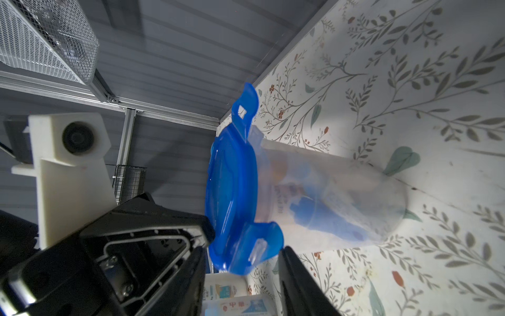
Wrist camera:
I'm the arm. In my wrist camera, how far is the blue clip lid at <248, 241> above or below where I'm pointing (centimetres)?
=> Go 1.4 centimeters up.
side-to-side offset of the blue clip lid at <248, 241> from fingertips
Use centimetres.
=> Something like 0.1 centimeters to the right.
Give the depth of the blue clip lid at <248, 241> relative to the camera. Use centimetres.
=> Roughly 8.7 centimeters.
